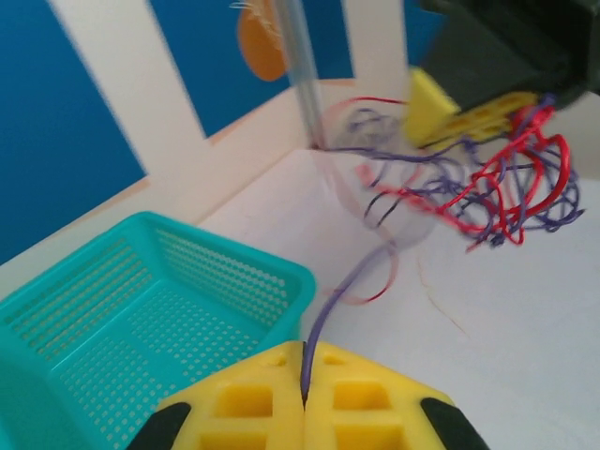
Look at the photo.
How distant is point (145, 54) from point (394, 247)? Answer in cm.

46.1 cm.

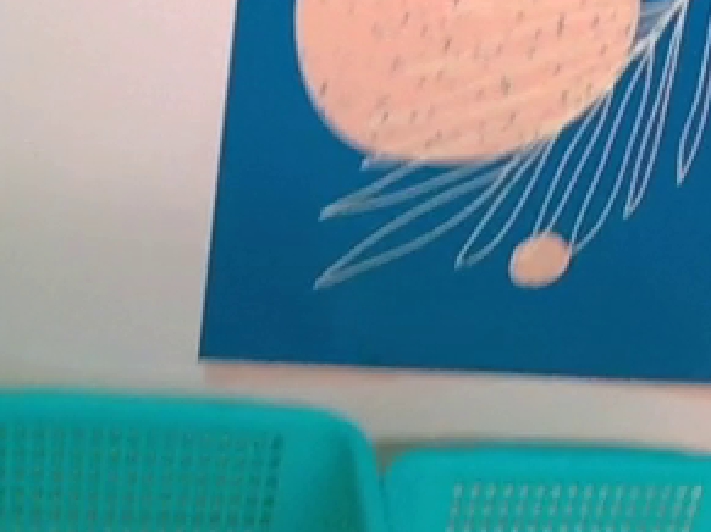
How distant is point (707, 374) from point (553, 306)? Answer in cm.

13.0 cm.

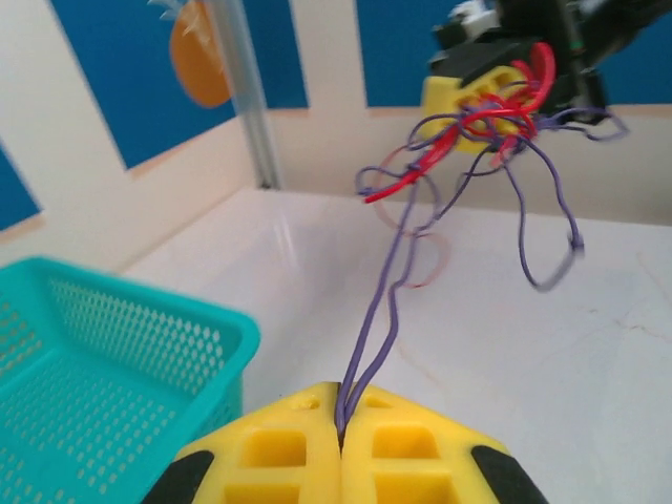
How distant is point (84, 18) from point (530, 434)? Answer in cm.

66.2 cm.

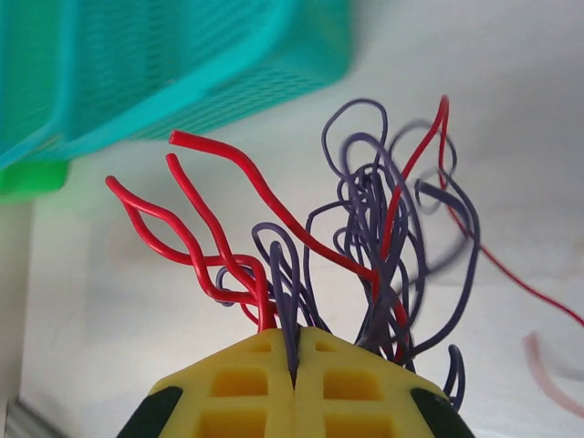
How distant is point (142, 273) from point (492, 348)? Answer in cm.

34.4 cm.

